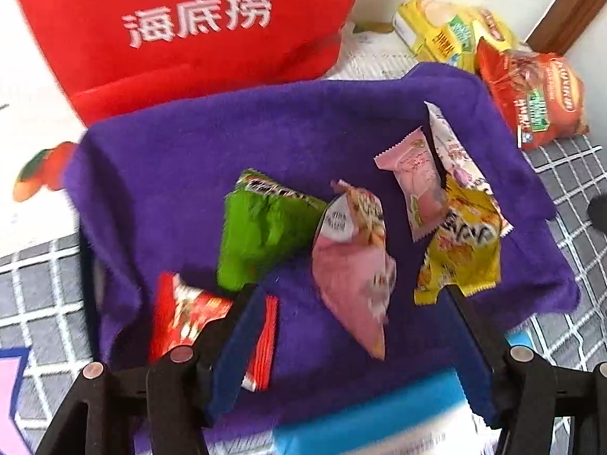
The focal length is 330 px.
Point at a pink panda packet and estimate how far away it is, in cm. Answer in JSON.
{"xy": [355, 274], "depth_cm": 15.7}
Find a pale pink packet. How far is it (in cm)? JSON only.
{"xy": [410, 158], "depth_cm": 22.5}
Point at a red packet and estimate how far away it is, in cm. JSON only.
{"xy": [185, 307], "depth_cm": 15.3}
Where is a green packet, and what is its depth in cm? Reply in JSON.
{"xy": [270, 219], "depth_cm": 16.2}
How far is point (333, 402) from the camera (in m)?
0.145
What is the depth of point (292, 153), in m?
0.229
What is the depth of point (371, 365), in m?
0.185
